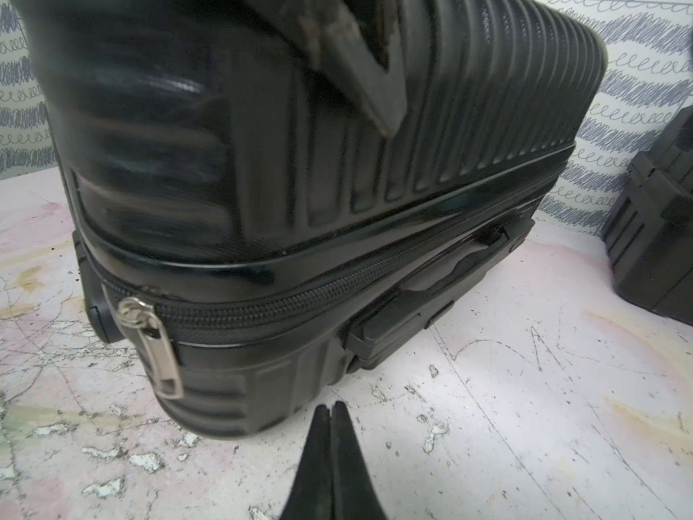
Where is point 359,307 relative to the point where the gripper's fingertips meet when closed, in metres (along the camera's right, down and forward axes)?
(0.012, -0.027, 0.051)

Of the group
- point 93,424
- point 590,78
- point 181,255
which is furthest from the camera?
point 590,78

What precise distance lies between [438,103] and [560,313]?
0.29 m

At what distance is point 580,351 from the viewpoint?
0.28 meters

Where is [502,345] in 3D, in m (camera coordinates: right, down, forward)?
(0.136, 0.070, 0.270)

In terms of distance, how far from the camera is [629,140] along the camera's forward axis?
43.5 cm

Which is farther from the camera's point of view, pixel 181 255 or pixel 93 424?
pixel 93 424

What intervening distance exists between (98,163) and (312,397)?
5.71 inches

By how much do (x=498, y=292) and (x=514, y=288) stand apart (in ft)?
0.08

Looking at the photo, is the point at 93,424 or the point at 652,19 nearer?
the point at 93,424

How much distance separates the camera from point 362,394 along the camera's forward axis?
0.21m

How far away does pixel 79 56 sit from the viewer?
0.06 metres

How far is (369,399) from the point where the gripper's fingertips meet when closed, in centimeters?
12.4

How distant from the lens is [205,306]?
94 millimetres

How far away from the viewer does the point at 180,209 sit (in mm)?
78

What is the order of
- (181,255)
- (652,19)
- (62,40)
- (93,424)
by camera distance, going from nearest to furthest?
1. (62,40)
2. (181,255)
3. (93,424)
4. (652,19)

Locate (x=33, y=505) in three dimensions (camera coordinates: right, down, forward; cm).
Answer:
(-15.8, 11.5, 13.7)

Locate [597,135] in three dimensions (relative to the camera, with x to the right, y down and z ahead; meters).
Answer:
(0.360, -0.168, 0.446)

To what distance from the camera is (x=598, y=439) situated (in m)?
0.22

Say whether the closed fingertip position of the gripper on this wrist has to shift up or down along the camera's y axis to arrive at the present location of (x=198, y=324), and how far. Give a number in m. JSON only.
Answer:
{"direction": "up", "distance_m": 0.028}

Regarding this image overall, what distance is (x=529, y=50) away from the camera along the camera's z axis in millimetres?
161

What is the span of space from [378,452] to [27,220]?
0.43 m

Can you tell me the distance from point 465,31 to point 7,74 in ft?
1.98

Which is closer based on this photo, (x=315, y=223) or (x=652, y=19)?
(x=315, y=223)

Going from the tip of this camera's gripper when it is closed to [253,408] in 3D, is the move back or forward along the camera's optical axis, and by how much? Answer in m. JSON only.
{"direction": "forward", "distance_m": 0.037}

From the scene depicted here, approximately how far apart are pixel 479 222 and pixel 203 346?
0.615 ft

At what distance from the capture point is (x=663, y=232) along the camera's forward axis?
309 millimetres
